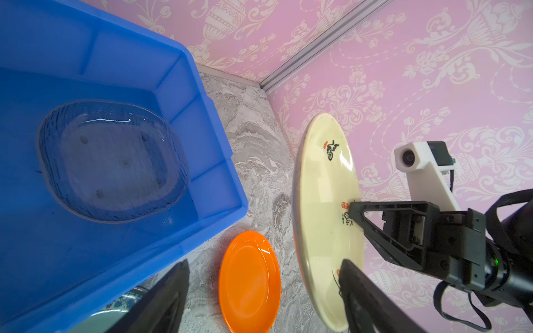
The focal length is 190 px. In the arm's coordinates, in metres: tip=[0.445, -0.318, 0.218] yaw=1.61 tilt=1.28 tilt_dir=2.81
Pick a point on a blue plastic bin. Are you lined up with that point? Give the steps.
Blue plastic bin: at (75, 53)
Spot straight below the gripper: (122, 290)
Error right in the image: about -0.139 m
Error up in the image: about 0.196 m
Image right, in the arm's axes = (cos(yaw), sin(yaw)) = (cos(1.61), sin(1.61)) = (-0.039, 0.999)
Image up, in the arm's axes = (-sin(yaw), cos(yaw)) = (-0.999, -0.039)
Move = error right * image right + error up * image up = -0.139 * (-0.039, 0.999) + 0.196 * (-0.999, -0.039) = (-0.190, -0.147) m
New position = tip + move = (0.445, -0.318) + (-0.190, -0.147) = (0.255, -0.465) m
Length of the move = sqrt((-0.190)^2 + (-0.147)^2) = 0.240 m
Lined up (within 0.02 m)? 0.240 >= 0.02, so no
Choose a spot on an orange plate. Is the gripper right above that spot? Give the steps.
Orange plate: at (250, 278)
Spot straight below the gripper: (122, 290)
Error right in the image: about 0.196 m
Error up in the image: about 0.027 m
Image right, in the arm's axes = (cos(yaw), sin(yaw)) = (cos(1.61), sin(1.61)) = (-0.039, 0.999)
Image up, in the arm's axes = (-sin(yaw), cos(yaw)) = (-0.999, -0.039)
Move = error right * image right + error up * image up = 0.196 * (-0.039, 0.999) + 0.027 * (-0.999, -0.039) = (-0.035, 0.195) m
New position = tip + move = (0.445, -0.318) + (-0.035, 0.195) = (0.410, -0.123) m
Length of the move = sqrt((-0.035)^2 + 0.195^2) = 0.198 m
Lined up (within 0.02 m)? 0.198 >= 0.02, so no
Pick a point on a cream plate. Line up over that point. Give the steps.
Cream plate: at (326, 215)
Spot straight below the gripper: (122, 290)
Error right in the image: about 0.079 m
Error up in the image: about 0.049 m
Image right, in the arm's axes = (cos(yaw), sin(yaw)) = (cos(1.61), sin(1.61)) = (-0.039, 0.999)
Image up, in the arm's axes = (-sin(yaw), cos(yaw)) = (-0.999, -0.039)
Move = error right * image right + error up * image up = 0.079 * (-0.039, 0.999) + 0.049 * (-0.999, -0.039) = (-0.052, 0.077) m
New position = tip + move = (0.445, -0.318) + (-0.052, 0.077) = (0.393, -0.241) m
Length of the move = sqrt((-0.052)^2 + 0.077^2) = 0.093 m
Lined up before moving (within 0.02 m)? 0.093 >= 0.02, so no
